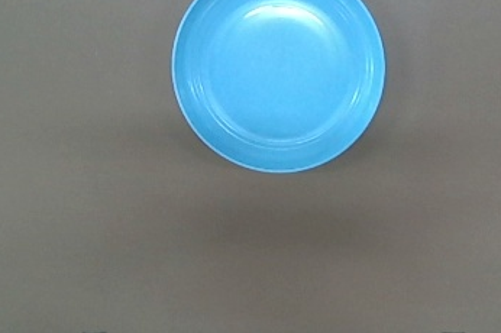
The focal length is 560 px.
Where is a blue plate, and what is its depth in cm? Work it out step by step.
Pixel: (280, 51)
Endpoints: (173, 66), (384, 66)
Size in the image = 384 − 173 = 211 px
Actual size ≈ 19.6 cm
Depth = focal length × actual size / size in the image = 560 × 19.6 / 211 = 52.0 cm
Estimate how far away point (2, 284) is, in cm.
58.8
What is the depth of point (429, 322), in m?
0.61
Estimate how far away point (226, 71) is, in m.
0.54
